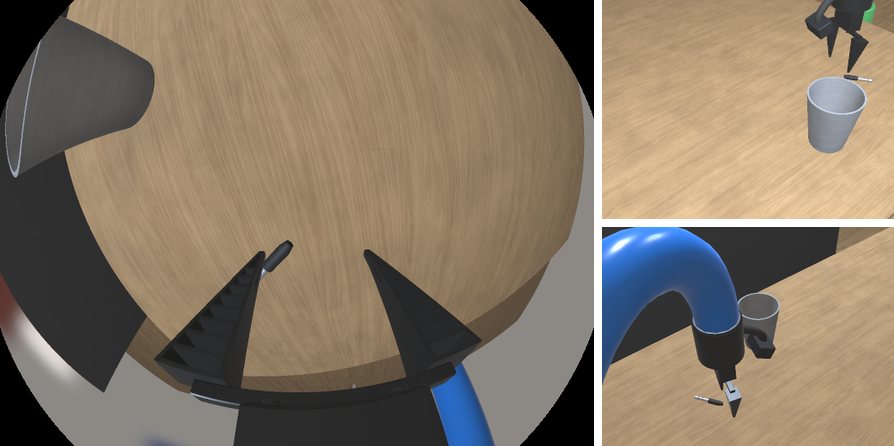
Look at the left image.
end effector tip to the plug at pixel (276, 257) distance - 36 mm
